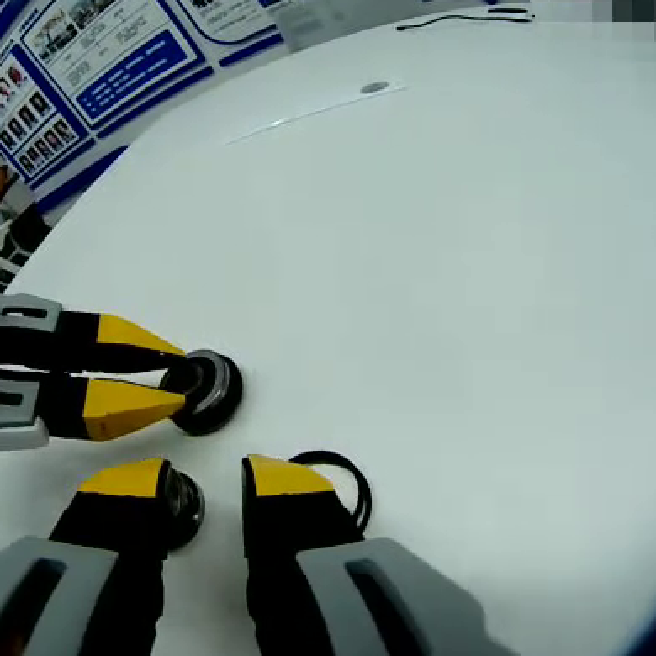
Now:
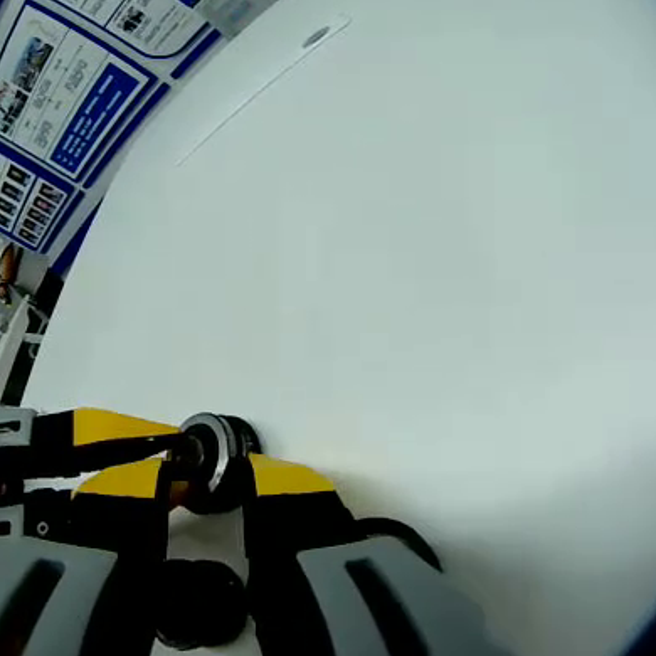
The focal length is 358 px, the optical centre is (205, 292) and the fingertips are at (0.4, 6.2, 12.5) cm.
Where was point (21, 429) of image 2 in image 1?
[46, 318]
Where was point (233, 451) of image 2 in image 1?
[226, 388]
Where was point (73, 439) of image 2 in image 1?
[96, 337]
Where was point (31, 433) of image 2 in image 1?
[56, 323]
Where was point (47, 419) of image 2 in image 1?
[74, 315]
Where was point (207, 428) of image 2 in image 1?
[210, 362]
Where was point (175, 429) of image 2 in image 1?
[183, 353]
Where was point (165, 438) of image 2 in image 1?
[173, 357]
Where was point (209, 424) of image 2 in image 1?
[212, 360]
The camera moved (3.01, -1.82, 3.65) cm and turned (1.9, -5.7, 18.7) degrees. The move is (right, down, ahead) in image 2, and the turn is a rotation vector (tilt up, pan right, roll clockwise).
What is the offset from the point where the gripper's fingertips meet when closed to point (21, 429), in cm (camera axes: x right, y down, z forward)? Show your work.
Match in image 1: (46, 318)
Lens distortion: too large to triangulate
Estimated depth ≈ 14.3 cm
Right of the camera ≈ -8.6 cm
Down from the camera ≈ 6.5 cm
From the fingertips = (right, down, depth) - fingertips = (-8.6, 6.5, 14.3) - (0.4, 6.2, 12.5) = (-9.0, 0.3, 1.8) cm
Is that point where the fingertips would close? no
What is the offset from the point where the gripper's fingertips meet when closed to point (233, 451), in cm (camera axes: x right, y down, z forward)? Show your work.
Match in image 1: (226, 388)
Lens distortion: too large to triangulate
Estimated depth ≈ 12.6 cm
Right of the camera ≈ 1.1 cm
Down from the camera ≈ 6.1 cm
From the fingertips = (right, down, depth) - fingertips = (1.1, 6.1, 12.6) - (0.4, 6.2, 12.5) = (0.7, -0.1, 0.1) cm
Is that point where the fingertips would close? yes
